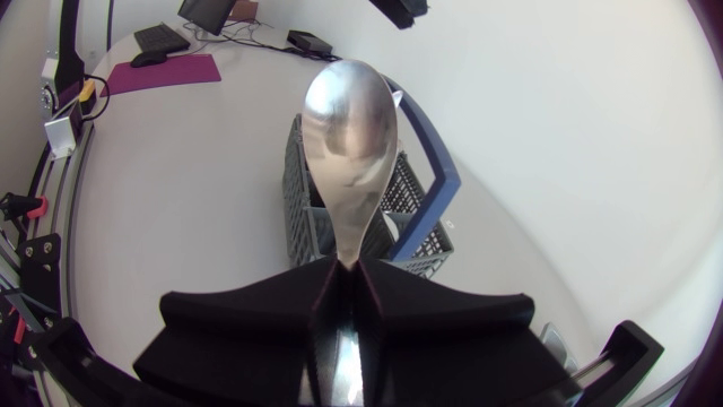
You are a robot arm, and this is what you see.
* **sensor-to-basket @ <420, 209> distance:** 0.187 m.
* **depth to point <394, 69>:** 0.839 m.
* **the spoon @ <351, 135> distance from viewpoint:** 0.093 m.
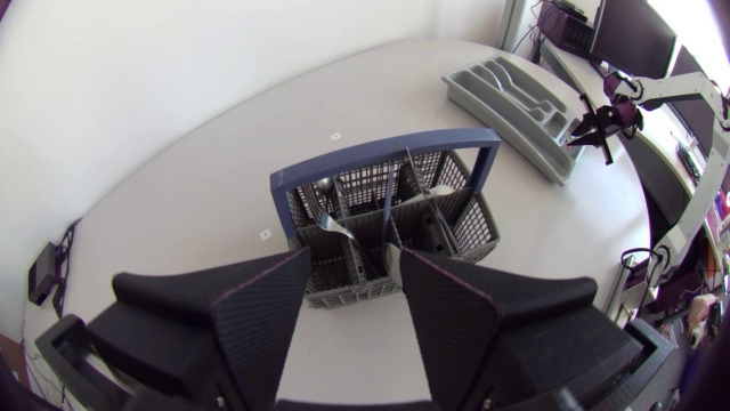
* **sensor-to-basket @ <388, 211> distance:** 0.271 m.
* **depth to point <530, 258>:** 0.341 m.
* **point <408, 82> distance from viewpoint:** 0.609 m.
